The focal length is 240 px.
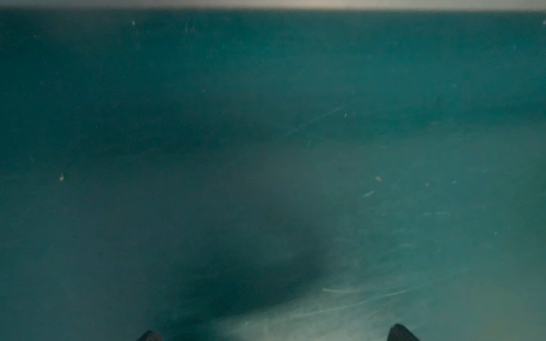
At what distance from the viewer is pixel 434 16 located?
158 mm

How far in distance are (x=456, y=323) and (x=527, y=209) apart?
80mm

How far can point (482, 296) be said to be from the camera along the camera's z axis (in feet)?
0.430

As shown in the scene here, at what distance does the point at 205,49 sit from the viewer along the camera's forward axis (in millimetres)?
132

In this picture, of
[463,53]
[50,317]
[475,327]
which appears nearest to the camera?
[50,317]

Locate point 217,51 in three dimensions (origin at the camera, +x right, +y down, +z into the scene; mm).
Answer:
(-29, -55, 132)

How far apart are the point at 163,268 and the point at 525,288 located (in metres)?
0.204

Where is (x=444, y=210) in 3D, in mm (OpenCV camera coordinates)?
(98, 22, 137)

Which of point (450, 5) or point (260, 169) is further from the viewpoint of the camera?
point (450, 5)

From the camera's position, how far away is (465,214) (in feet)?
0.454

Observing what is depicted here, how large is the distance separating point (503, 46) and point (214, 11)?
0.576ft

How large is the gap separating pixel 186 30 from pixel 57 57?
0.197 feet

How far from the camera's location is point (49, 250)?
102mm

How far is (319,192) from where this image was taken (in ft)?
0.416

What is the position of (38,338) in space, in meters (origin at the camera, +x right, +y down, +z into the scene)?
(-0.102, 0.067, 0.095)

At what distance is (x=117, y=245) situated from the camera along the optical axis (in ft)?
0.351

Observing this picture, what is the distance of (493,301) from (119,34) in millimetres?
241

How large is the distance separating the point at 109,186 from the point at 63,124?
34 mm

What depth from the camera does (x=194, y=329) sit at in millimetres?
105

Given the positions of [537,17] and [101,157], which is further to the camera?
[537,17]

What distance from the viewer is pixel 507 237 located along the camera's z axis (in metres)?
0.140

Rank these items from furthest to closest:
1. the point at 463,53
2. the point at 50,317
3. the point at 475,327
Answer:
1. the point at 463,53
2. the point at 475,327
3. the point at 50,317

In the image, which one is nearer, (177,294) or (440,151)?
(177,294)
